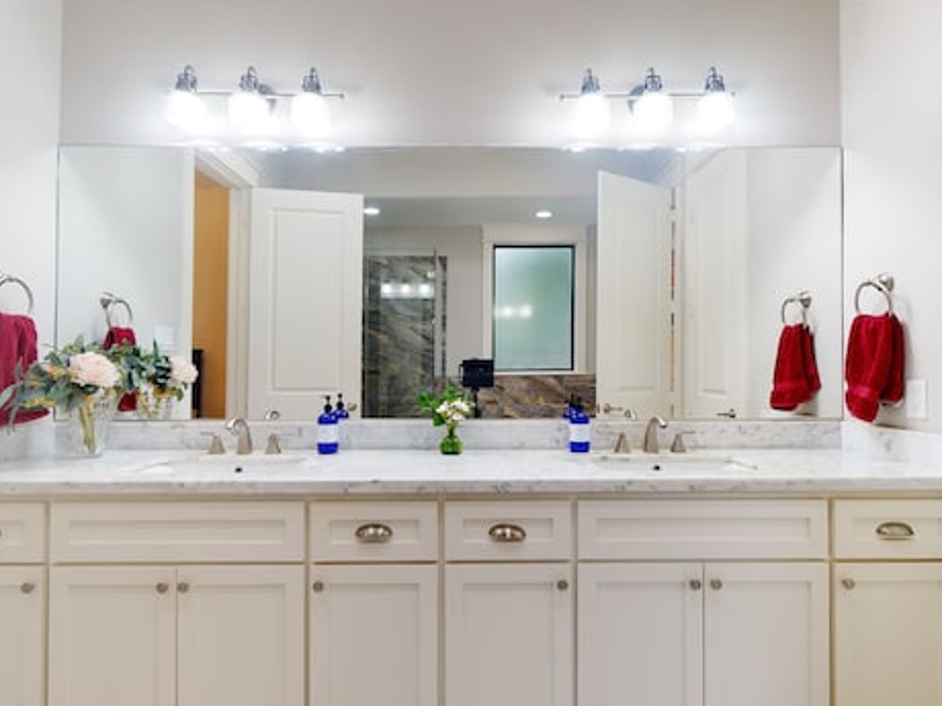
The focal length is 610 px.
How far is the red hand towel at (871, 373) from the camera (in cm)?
197.0
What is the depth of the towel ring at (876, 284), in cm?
204.7
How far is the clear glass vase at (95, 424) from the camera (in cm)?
212.8
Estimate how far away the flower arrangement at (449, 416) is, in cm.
214.6
